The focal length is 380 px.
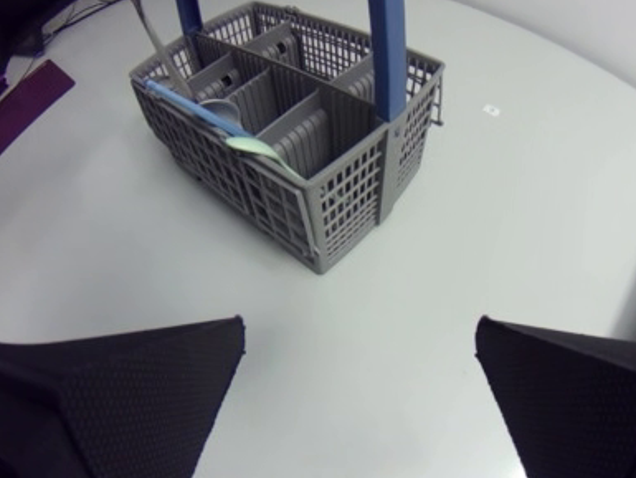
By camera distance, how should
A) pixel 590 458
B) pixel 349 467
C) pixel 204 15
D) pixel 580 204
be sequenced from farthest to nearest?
pixel 204 15, pixel 580 204, pixel 349 467, pixel 590 458

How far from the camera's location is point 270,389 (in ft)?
0.826

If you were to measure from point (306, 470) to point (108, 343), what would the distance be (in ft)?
0.691

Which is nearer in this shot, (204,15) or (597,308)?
(597,308)

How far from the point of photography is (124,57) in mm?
527

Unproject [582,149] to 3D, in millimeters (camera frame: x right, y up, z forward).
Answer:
(295, 101, 338)

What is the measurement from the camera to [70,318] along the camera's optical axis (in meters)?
0.293

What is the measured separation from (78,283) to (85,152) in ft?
0.624

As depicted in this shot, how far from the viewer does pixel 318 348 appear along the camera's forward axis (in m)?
0.264

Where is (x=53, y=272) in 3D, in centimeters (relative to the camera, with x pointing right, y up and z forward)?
(-27.8, -3.5, 32.1)

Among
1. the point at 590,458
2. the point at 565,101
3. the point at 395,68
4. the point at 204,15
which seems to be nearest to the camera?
the point at 590,458

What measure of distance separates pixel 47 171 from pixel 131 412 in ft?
1.623

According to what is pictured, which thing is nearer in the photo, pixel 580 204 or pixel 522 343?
pixel 522 343

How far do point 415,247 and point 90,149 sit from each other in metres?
0.407

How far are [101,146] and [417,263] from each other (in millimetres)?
396

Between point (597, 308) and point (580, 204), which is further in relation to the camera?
point (580, 204)

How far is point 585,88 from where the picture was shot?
39.6cm

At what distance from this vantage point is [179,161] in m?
0.350

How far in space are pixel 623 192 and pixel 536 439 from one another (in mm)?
381

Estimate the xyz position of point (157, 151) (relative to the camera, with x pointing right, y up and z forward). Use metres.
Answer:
(-0.182, 0.096, 0.387)

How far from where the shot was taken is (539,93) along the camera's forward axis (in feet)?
1.282

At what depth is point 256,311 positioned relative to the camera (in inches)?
11.16

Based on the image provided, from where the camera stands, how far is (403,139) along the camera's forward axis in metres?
0.240
